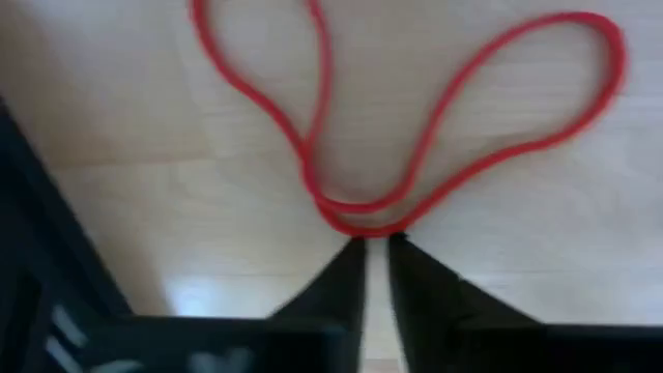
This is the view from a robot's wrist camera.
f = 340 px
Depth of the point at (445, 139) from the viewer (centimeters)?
8.0
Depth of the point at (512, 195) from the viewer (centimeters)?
8.4
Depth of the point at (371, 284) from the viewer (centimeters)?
10.4
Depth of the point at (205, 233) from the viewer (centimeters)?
10.5
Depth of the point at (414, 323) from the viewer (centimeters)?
7.6
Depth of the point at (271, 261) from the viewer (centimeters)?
10.6
